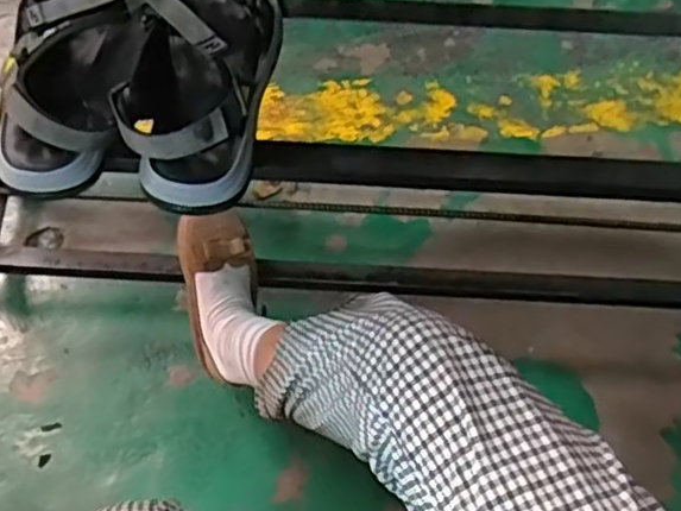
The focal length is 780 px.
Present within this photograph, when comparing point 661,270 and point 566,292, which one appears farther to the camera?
point 661,270

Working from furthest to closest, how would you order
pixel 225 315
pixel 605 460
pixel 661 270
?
1. pixel 661 270
2. pixel 225 315
3. pixel 605 460

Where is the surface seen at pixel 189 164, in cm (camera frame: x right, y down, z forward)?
(-12.2, -7.3, 62.1)

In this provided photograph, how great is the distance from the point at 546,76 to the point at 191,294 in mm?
664

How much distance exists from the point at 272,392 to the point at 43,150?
0.297m

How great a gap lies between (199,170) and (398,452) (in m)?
0.268

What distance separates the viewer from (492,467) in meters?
0.480

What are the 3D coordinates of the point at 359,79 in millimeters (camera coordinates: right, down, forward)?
(27, -269, 1189)

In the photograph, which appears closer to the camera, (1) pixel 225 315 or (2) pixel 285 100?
(1) pixel 225 315

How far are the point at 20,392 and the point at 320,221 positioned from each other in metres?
0.463

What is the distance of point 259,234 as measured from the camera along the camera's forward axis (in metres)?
1.086

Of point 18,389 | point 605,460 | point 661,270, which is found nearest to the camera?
point 605,460

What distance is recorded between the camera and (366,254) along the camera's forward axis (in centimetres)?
108.0

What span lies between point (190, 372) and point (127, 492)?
0.543ft

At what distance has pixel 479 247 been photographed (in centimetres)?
110.5

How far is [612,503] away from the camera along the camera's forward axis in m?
0.469

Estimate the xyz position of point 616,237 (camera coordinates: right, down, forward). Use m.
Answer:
(0.371, -0.025, 1.090)

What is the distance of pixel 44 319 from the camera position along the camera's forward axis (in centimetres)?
102.5

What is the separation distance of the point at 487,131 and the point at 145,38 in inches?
26.68

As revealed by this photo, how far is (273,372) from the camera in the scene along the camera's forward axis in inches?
28.40

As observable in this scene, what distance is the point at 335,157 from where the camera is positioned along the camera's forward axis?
691mm

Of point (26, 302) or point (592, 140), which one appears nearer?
point (26, 302)

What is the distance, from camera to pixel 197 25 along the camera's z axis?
0.609m
